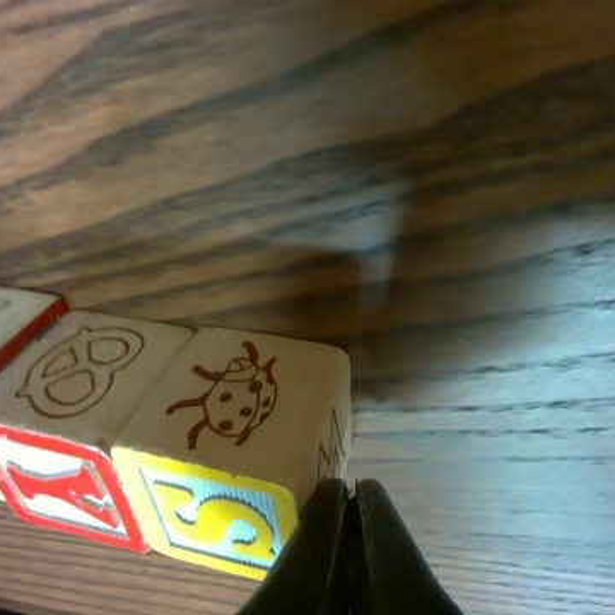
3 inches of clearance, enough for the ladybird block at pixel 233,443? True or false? true
